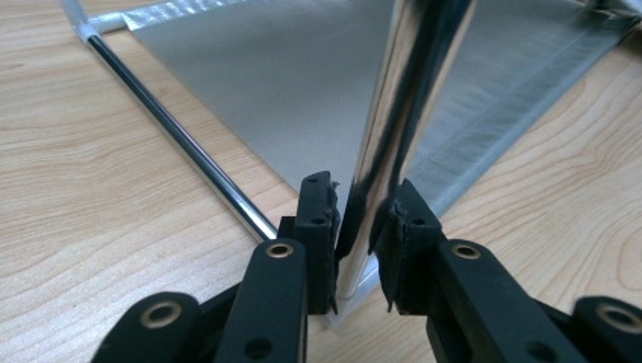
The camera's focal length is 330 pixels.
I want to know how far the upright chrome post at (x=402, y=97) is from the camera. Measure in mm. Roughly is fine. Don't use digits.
fifty-six millimetres
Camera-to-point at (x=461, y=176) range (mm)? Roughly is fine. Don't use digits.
one hundred eighty-six millimetres
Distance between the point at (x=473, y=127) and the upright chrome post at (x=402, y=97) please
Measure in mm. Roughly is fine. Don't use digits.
one hundred eighty-two millimetres
